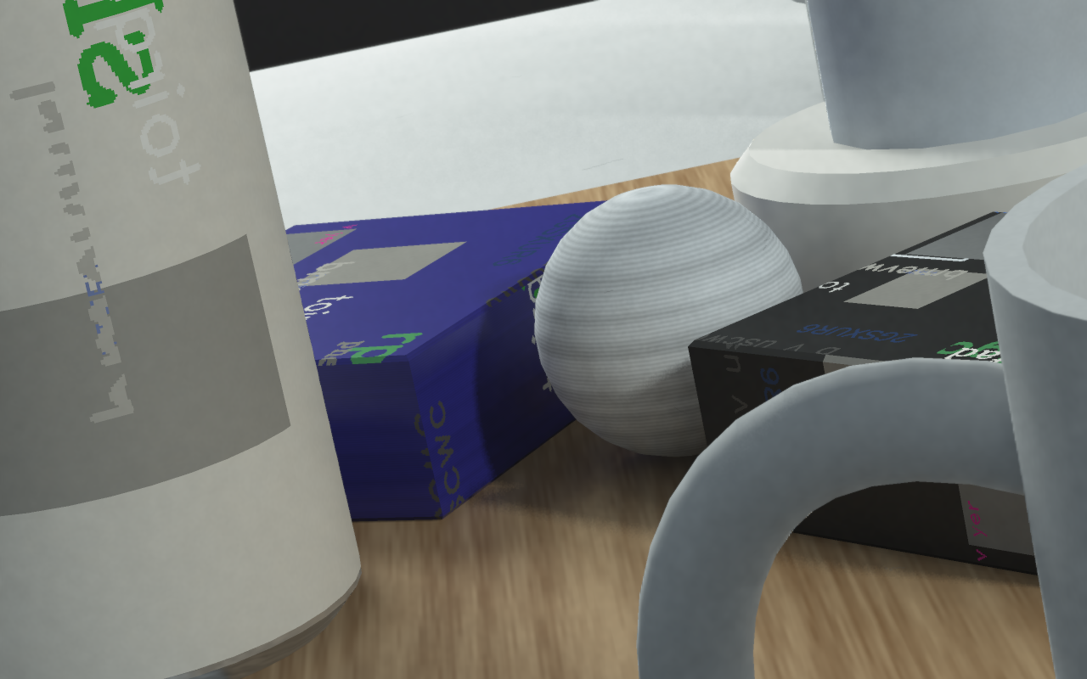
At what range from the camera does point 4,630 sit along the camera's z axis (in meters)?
0.44

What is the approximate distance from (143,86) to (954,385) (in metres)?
0.20

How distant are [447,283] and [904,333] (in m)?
0.11

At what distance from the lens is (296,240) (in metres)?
0.59

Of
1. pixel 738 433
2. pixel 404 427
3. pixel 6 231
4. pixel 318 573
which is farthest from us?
pixel 404 427

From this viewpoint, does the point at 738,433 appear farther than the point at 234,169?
No

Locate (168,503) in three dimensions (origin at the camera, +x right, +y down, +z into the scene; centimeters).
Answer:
(-5.1, 2.2, 43.5)

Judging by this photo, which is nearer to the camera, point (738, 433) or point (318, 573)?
point (738, 433)

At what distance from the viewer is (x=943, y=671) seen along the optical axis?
15.71 inches

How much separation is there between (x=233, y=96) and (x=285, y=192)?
13.39 inches

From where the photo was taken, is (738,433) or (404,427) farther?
(404,427)

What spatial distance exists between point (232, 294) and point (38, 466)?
0.04 meters

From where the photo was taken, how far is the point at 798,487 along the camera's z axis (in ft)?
0.85

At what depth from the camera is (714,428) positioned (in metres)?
0.47

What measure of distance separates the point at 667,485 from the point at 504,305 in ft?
0.15

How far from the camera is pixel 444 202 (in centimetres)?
73.2

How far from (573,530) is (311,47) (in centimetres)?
418.4

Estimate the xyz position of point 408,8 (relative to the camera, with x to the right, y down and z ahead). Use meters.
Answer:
(-0.191, -0.467, 4.514)

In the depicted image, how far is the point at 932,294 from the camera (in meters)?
0.46

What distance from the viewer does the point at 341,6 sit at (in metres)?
4.57

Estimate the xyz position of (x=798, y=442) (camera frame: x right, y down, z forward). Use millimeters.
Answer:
(20, 8, 256)

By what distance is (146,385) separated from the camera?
0.43 m

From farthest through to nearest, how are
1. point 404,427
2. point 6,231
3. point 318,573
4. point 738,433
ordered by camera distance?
point 404,427 → point 318,573 → point 6,231 → point 738,433
